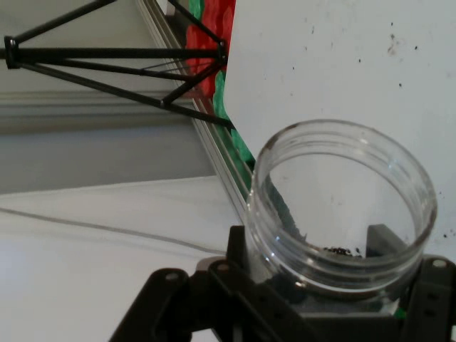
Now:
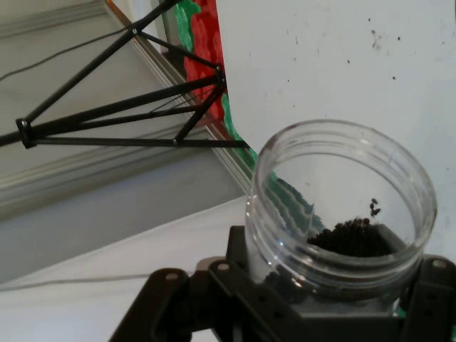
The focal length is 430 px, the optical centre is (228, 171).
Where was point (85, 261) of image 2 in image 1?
[41, 198]
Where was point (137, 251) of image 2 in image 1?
[96, 202]
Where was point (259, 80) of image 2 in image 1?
[263, 62]
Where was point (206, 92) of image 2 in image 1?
[202, 64]
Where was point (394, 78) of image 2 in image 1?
[400, 84]
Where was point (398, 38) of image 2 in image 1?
[415, 48]
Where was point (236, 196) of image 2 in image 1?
[208, 173]
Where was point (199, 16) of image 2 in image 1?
out of view
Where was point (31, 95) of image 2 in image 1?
[20, 22]
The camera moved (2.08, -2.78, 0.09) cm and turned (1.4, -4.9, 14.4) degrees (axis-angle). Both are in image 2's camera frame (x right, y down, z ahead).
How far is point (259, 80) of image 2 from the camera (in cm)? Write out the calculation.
Same point in image 1: (263, 62)
Lens distortion: small
Corrected for the turn = (263, 62) rotated by (-1.4, 4.9, -14.4) degrees = (273, 62)
Disparity in y = 62 - 80 = -18 px
Pixels from centre = 62 - 171 = -109 px
Depth = (focal length * move down - pixels from centre * move ahead) / disparity = (430 * (-2.78) - (-109) * 0.09) / (-18) = (-1195.4 - (-9.81)) / (-18) = -1185.59 / (-18) = 65.9 cm
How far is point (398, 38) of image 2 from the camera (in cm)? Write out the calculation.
Same point in image 1: (415, 48)
Lens distortion: small
Corrected for the turn = (415, 48) rotated by (-1.4, 4.9, -14.4) degrees = (421, 6)
Disparity in y = 6 - 38 = -32 px
Pixels from centre = 6 - 171 = -165 px
Depth = (focal length * move down - pixels from centre * move ahead) / disparity = (430 * (-2.78) - (-165) * 0.09) / (-32) = (-1195.4 - (-14.85)) / (-32) = -1180.55 / (-32) = 36.9 cm
